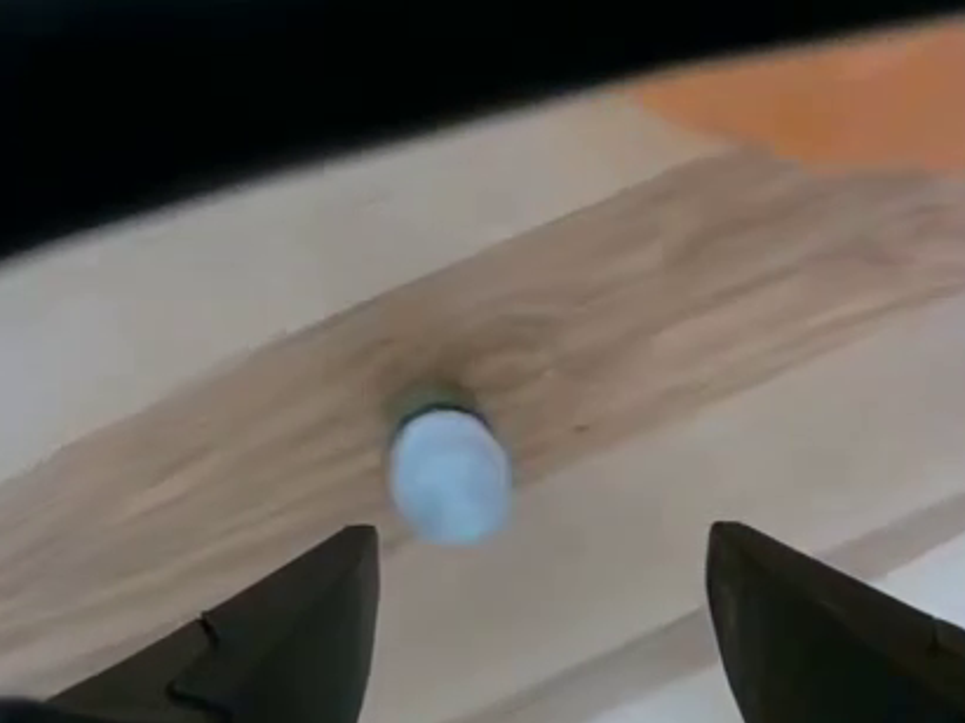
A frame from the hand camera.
Q: What's the left-right separation from the fingertips to the white cap in centimetres?
A: left by 1.4 cm
Q: How much more forward travel do the fingers need to be level with the white cap in centimetres?
A: 1.1 cm
